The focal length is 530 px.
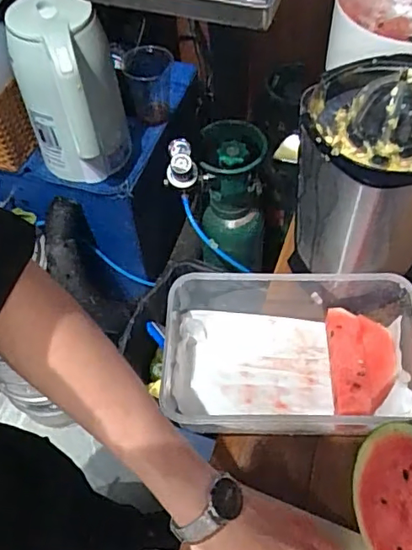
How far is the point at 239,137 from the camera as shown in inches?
39.84

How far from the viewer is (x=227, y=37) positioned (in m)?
1.20

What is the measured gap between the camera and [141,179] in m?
1.08

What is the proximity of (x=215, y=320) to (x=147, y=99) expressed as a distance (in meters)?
0.63

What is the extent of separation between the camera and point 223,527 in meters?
0.38

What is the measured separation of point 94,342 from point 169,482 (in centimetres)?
11.5

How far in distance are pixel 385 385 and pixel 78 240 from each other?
710mm

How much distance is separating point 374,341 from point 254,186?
22.50 inches

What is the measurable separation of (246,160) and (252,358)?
517 millimetres

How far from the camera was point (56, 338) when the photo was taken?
1.124ft

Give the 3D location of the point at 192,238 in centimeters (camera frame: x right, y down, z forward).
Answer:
(-3.2, -8.5, 126.0)

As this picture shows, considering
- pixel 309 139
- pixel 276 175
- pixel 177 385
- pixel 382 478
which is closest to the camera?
pixel 382 478

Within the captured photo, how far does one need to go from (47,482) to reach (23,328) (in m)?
0.27

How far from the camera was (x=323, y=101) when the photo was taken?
1.788ft

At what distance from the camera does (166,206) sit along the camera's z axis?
1150 mm

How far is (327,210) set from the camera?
0.53 m

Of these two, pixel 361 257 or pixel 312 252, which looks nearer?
pixel 361 257

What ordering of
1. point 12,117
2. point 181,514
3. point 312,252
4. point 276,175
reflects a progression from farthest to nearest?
point 276,175 → point 12,117 → point 312,252 → point 181,514

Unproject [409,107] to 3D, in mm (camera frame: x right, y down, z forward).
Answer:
(177, -144, 471)

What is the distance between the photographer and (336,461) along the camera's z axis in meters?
0.52

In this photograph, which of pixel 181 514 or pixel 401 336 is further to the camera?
pixel 401 336

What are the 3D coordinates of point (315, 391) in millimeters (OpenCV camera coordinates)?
(118, 126, 562)
